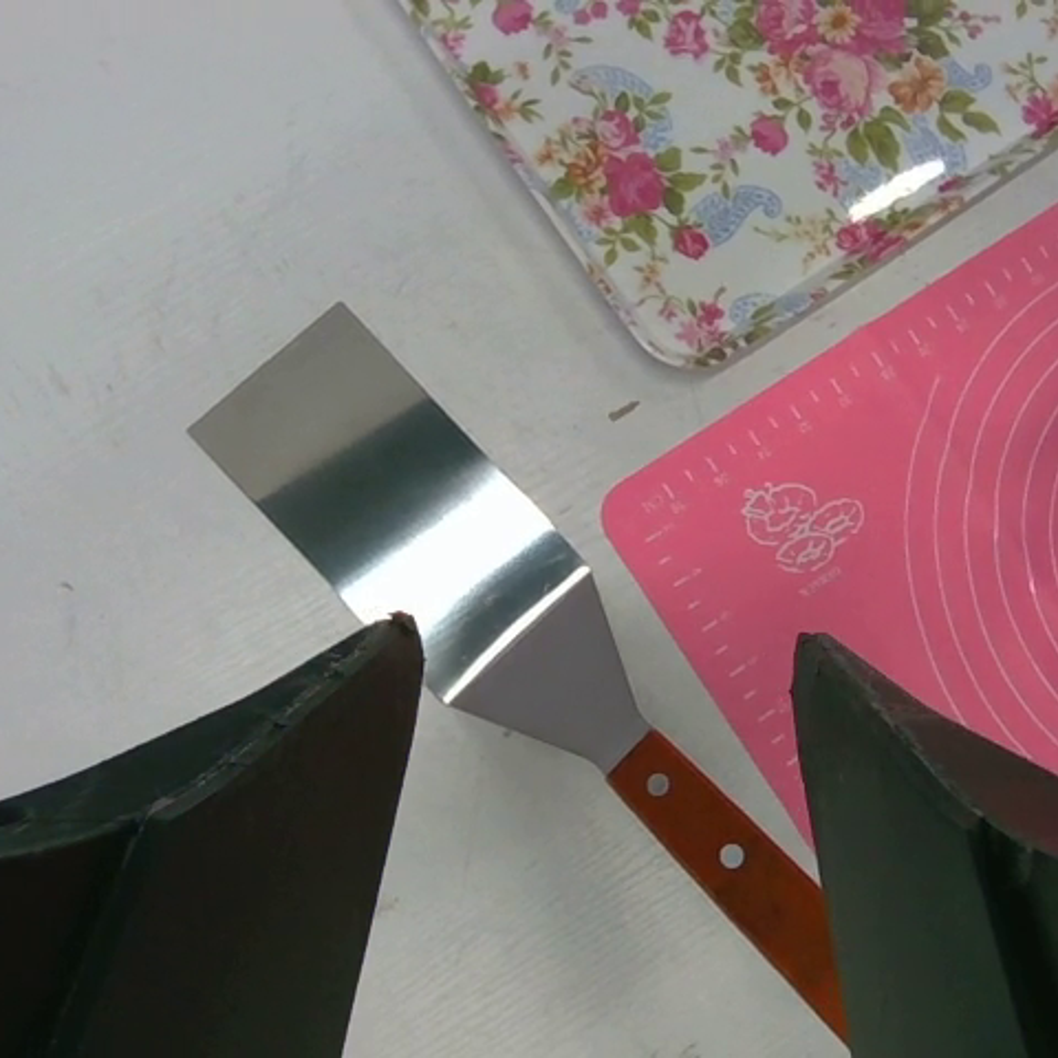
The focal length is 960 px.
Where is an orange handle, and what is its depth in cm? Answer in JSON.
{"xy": [719, 847], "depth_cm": 27.8}
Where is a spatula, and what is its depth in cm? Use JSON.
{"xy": [331, 439], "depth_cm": 33.9}
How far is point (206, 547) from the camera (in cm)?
33.0
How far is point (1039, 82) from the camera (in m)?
0.38
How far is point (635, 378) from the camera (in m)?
0.35
